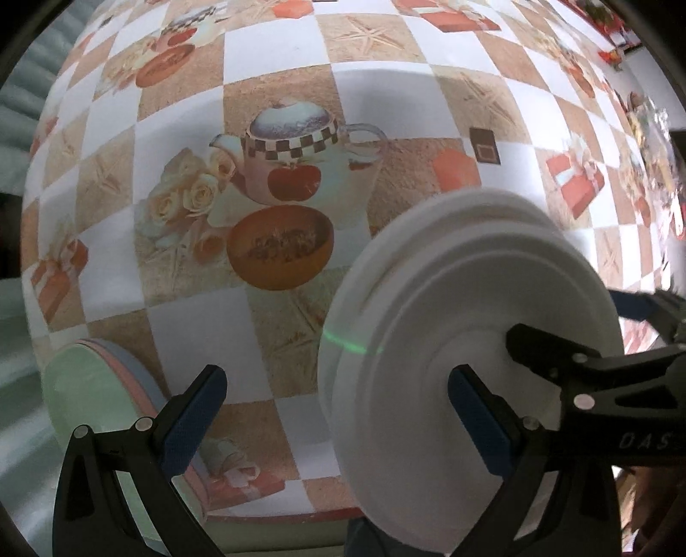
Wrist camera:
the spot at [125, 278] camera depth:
12.2 centimeters
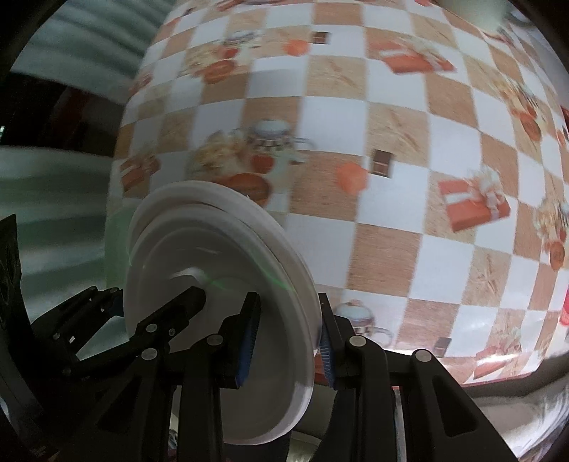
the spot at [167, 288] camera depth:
13.7 centimeters
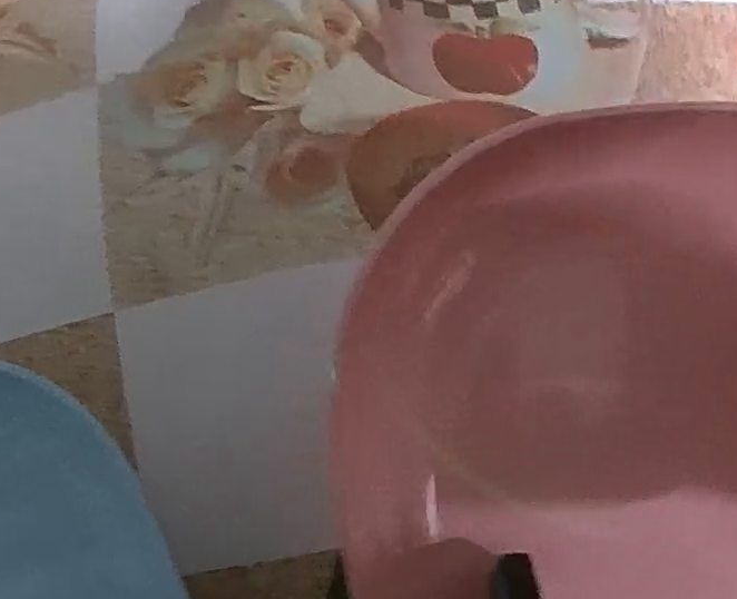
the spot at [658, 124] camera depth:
12.6 centimeters
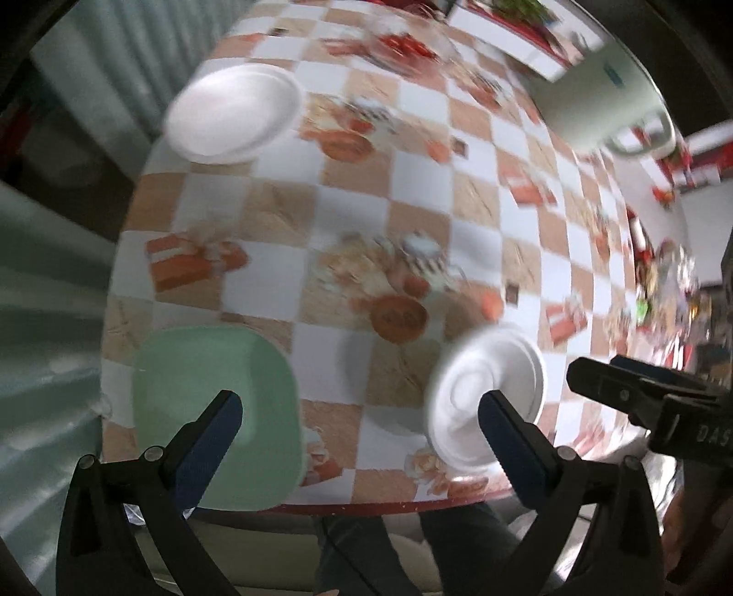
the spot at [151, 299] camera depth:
20.2 centimeters
